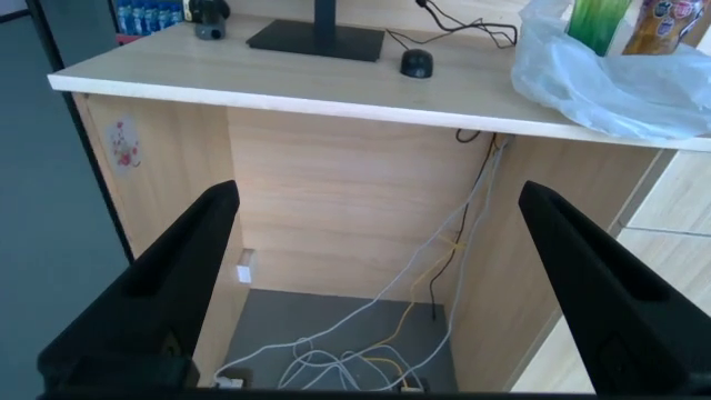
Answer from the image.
**Question:** Is it the point at (158, 135) or the bag at (611, 72) that's farther from the camera?
**Answer:** the point at (158, 135)

**Question:** At what distance from the camera does the point at (79, 345) appear?
**Answer:** 66 mm

**Question:** What is the depth value of the point at (284, 140)?
**Answer:** 951 mm

